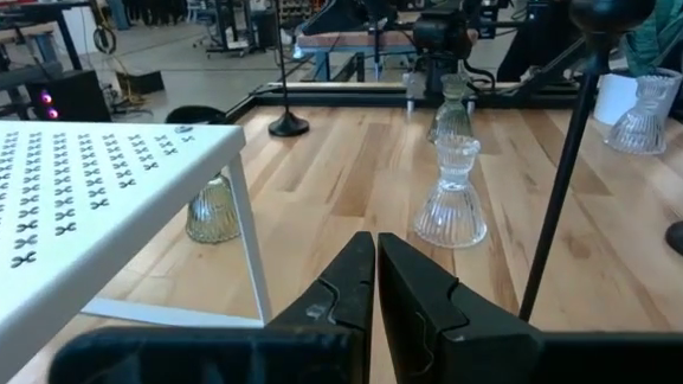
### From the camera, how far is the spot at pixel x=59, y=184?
around 17.0 centimetres

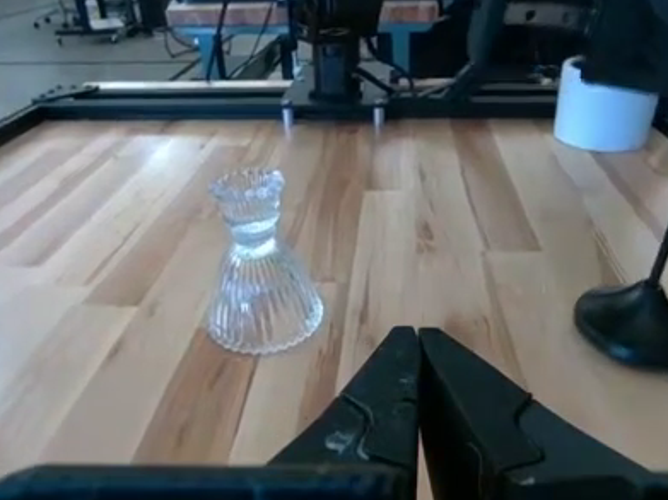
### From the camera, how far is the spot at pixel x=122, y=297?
around 37.5 centimetres

